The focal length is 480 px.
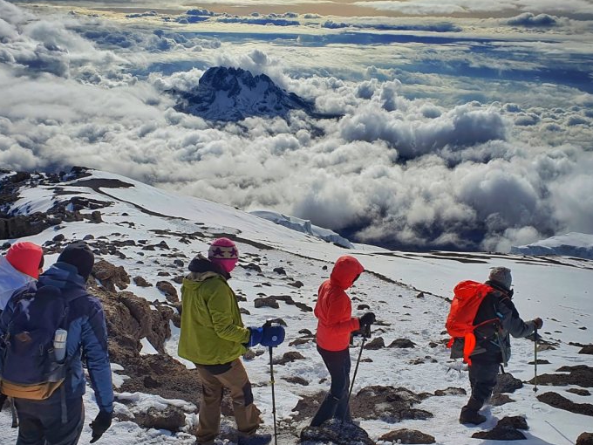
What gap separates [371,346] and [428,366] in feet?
8.12

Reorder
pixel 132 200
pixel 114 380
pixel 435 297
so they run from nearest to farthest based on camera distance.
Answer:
pixel 114 380 < pixel 435 297 < pixel 132 200

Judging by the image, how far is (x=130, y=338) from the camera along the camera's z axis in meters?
11.9

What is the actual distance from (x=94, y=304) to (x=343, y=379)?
4370 mm

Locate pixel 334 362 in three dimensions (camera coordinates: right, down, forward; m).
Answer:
(0.62, 2.31, 7.83)

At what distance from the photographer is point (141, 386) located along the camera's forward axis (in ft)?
31.0

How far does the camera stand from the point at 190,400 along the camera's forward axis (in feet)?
29.8

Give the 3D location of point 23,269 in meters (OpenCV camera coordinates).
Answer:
(-3.27, 0.57, 5.81)

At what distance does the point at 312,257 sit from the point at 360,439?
130 feet

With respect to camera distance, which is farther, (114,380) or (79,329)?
(114,380)

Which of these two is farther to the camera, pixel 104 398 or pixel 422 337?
pixel 422 337

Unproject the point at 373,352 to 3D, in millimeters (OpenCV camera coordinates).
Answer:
(2428, 4088, 14984)

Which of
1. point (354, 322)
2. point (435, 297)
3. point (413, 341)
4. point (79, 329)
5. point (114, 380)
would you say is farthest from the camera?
point (435, 297)

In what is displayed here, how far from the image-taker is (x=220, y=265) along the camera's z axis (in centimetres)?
672

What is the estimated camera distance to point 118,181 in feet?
245

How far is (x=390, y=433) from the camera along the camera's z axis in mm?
7959

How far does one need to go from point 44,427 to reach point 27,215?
1591 inches

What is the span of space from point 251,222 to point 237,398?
70656 mm

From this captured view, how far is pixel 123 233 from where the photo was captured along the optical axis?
33480 millimetres

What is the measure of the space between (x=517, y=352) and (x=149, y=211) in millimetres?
46180

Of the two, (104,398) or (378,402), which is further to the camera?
(378,402)

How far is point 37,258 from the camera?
5.91 meters

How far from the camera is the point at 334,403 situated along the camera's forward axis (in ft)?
26.3
